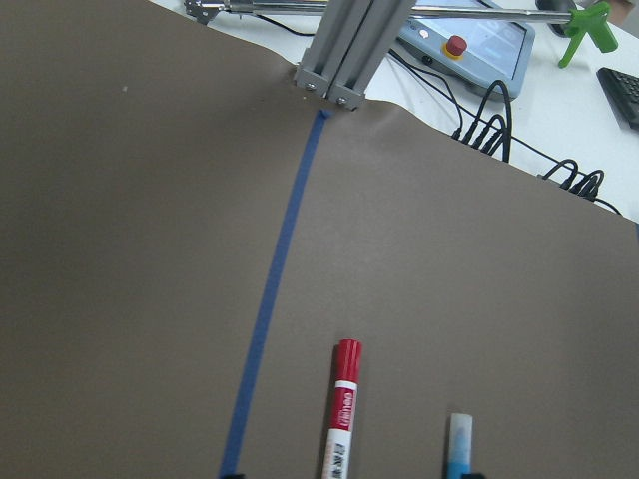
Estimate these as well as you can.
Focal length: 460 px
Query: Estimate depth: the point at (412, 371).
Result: 36.0cm
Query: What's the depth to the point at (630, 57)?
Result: 98.2cm
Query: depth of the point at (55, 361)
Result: 27.9cm
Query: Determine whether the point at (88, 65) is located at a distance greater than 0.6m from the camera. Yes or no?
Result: no
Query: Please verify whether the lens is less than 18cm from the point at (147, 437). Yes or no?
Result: no
